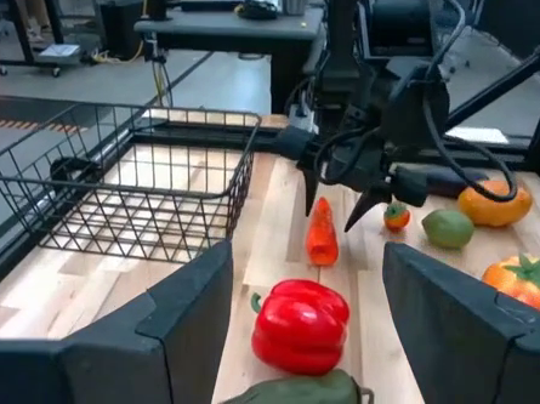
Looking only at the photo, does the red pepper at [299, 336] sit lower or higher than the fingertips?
Lower.

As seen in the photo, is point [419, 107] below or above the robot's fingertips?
Above.

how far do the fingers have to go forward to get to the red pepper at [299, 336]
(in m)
~0.167 metres.

